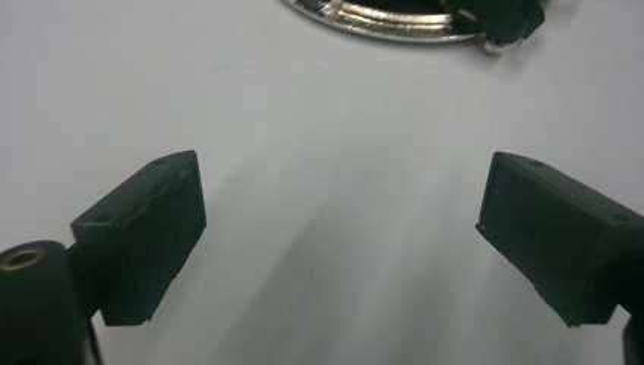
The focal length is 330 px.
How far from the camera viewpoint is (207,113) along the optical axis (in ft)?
0.545

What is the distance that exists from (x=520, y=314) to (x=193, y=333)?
110 mm

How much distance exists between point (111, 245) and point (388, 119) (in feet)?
0.404

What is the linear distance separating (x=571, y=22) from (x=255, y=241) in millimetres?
201

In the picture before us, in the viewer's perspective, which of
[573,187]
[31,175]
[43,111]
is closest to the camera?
[573,187]

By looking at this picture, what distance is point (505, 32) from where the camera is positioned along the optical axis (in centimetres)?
15.5

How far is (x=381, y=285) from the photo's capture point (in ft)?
0.382

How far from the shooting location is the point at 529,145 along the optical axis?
0.140m

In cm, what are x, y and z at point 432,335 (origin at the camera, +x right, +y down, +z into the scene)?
(3.6, 5.0, 10.7)

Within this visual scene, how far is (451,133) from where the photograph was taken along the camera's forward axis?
147mm

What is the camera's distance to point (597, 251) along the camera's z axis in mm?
61

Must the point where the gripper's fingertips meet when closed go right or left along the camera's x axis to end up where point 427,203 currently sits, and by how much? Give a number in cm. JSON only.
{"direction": "right", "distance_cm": 3.7}

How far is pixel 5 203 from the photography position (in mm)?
148

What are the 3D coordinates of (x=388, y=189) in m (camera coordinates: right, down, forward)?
(0.027, 0.003, 0.136)

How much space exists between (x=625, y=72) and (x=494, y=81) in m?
0.060

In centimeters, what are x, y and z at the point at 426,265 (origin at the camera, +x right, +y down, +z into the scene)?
(3.7, 3.0, 11.9)

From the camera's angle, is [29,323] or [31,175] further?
[31,175]

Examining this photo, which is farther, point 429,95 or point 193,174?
point 429,95

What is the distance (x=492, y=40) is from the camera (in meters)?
0.162

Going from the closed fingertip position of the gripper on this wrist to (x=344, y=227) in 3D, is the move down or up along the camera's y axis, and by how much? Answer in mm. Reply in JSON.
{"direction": "down", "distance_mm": 22}

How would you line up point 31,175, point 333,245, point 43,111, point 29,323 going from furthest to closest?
point 43,111 > point 31,175 > point 333,245 > point 29,323

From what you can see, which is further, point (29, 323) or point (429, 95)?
point (429, 95)

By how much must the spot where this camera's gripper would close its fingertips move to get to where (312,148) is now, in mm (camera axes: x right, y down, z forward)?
(-9, -11, 42)

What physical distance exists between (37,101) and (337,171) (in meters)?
0.175

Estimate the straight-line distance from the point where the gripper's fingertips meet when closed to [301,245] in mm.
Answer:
36

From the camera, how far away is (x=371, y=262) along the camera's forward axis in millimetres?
121

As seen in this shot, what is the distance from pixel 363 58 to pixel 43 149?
169 millimetres
